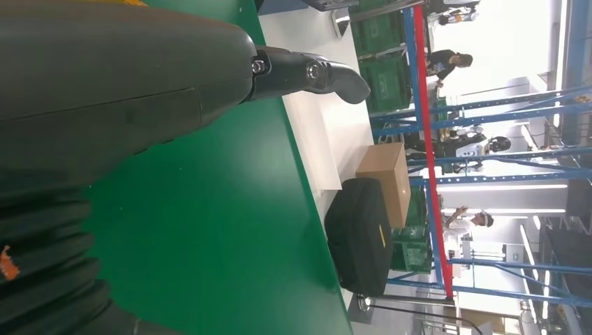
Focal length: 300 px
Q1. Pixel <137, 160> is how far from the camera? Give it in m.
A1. 0.315 m.

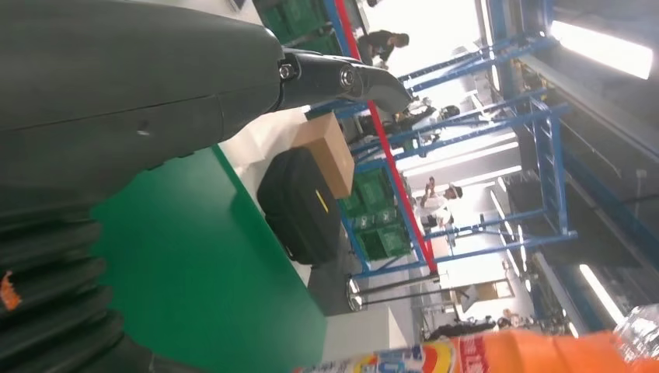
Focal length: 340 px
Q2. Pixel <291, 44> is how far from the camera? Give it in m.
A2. 2.348 m.

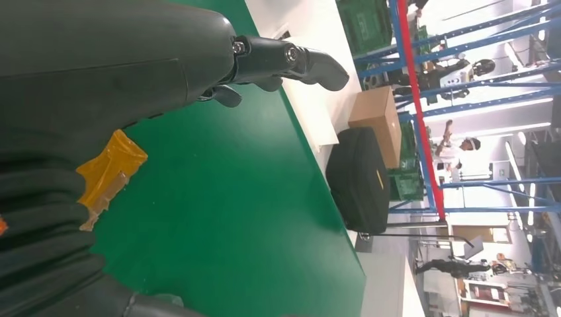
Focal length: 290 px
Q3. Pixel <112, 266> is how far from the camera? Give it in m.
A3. 0.274 m.

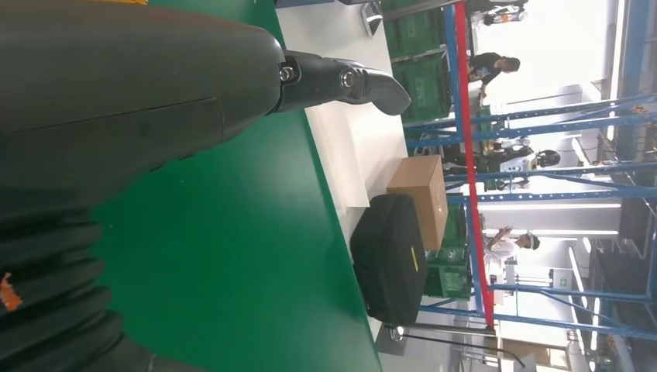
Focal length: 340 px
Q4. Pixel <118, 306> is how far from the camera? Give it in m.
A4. 0.290 m.

